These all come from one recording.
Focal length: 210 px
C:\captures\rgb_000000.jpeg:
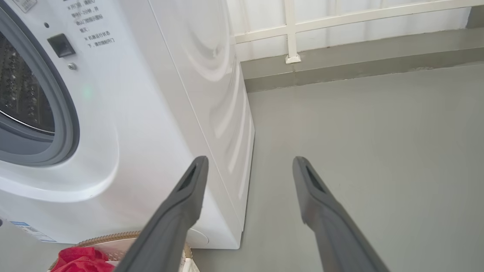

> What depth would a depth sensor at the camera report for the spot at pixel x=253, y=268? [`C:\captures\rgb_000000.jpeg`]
47.0 centimeters
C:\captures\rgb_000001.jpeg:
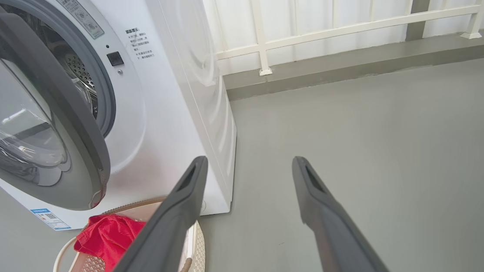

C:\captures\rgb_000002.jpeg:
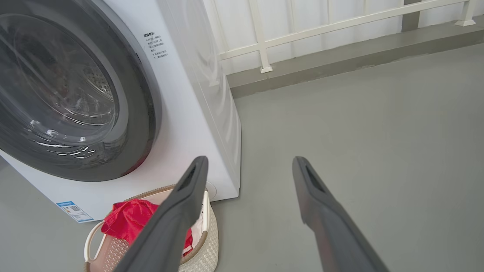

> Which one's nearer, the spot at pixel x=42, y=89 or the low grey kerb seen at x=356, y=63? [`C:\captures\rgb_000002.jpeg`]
The spot at pixel x=42, y=89
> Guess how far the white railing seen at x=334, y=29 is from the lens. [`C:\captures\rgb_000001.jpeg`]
128.9 centimeters
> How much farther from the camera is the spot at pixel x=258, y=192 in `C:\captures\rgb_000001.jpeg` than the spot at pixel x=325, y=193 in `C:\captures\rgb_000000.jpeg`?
62.9 centimeters
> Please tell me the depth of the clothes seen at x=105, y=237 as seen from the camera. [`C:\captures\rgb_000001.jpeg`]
45.8 centimeters
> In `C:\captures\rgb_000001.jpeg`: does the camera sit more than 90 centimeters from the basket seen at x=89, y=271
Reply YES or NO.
NO
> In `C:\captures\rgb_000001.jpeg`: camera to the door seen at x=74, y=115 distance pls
27.7 centimeters
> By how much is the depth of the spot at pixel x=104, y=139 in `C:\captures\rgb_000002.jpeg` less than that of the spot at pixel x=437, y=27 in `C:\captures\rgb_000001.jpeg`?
79.4 centimeters
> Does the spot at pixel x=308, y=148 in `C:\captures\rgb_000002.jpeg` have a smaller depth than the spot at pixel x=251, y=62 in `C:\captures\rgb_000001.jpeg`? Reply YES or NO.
YES
